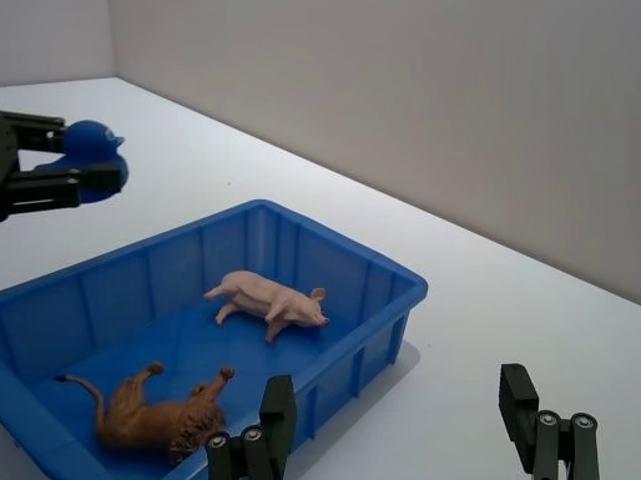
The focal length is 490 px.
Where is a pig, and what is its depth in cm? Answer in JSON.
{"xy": [248, 292], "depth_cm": 38.9}
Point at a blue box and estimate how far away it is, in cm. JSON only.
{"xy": [109, 314], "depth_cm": 34.0}
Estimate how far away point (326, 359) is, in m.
0.28
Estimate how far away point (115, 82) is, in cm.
85.6
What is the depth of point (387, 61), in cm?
58.9
